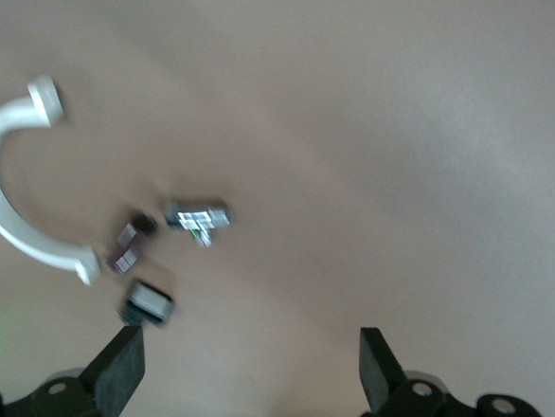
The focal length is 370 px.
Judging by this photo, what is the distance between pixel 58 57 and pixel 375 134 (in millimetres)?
270

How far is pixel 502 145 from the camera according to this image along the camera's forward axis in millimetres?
322

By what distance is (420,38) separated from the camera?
11.06 inches

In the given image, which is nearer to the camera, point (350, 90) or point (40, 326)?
point (350, 90)

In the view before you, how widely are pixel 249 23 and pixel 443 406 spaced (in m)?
0.273

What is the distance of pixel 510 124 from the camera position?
1.024 feet

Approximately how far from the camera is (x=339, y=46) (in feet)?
0.936

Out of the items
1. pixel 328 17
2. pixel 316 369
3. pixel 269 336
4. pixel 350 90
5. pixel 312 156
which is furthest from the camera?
pixel 316 369

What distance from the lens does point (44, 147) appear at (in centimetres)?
33.3

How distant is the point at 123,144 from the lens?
33.0cm

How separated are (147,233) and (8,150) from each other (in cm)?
14.8

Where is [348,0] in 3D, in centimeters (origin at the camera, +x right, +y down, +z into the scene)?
(5.2, -15.3, 26.9)

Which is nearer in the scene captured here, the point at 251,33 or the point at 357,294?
the point at 251,33

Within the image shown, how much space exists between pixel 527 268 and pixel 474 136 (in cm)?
17.2

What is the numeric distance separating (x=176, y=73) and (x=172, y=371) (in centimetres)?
38.7

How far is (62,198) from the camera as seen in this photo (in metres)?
0.359

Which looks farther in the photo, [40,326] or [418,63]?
[40,326]

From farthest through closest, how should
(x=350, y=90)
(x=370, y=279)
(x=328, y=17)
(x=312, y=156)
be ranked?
(x=370, y=279), (x=312, y=156), (x=350, y=90), (x=328, y=17)

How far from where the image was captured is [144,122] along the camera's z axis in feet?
1.046

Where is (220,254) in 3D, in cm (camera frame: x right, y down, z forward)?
(-6.1, 4.9, 38.9)

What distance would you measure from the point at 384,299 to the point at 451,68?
248 millimetres

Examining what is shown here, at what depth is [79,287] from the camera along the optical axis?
0.418 metres

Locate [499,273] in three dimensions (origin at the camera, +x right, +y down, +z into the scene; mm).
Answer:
(239, 70, 393)
